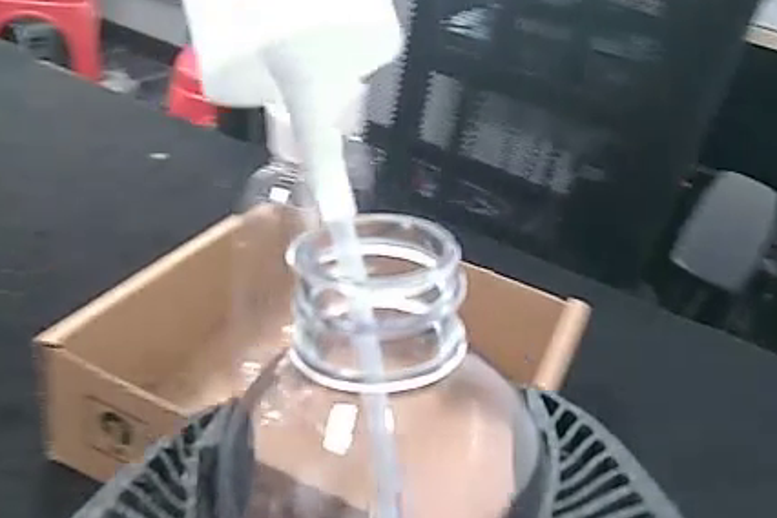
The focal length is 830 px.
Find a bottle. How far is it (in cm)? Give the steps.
Position in the image: (294, 489)
Edge pixels: (217, 470), (546, 470)
Apparent size = 546 − 217 = 329 px
Real size ≈ 4.4 cm
Distance = focal length × real size ÷ apparent size = 830 × 4.4 ÷ 329 = 11.1 cm
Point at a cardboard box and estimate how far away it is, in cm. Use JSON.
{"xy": [145, 356], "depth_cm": 31.2}
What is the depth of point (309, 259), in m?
0.10
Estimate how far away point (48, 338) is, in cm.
26.4
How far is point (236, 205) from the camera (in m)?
0.44
